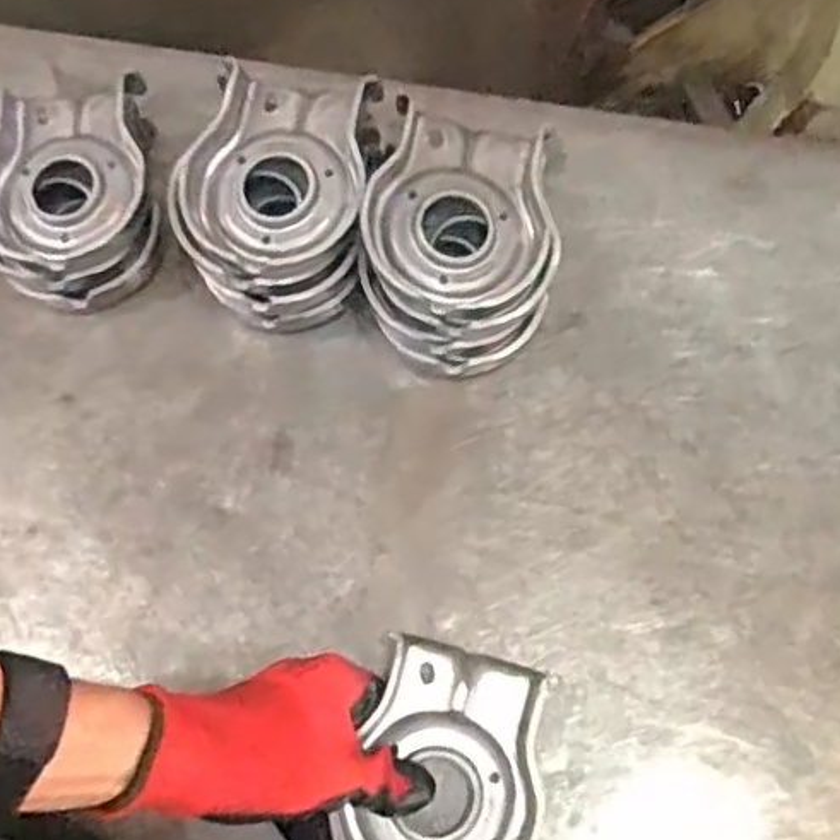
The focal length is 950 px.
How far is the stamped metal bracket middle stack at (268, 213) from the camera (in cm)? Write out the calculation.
Endpoints: (272, 71), (272, 332)
Real size ≈ 15.7 cm
Apparent size = 332 − 71 = 261 px
Distance from the camera = focal length × real size / apparent size = 950 × 15.7 / 261 = 57.1 cm
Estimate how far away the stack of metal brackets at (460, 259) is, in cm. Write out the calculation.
Endpoints: (446, 118), (446, 378)
Real size ≈ 15.4 cm
Apparent size = 378 − 118 = 260 px
Distance from the camera = focal length × real size / apparent size = 950 × 15.4 / 260 = 56.3 cm
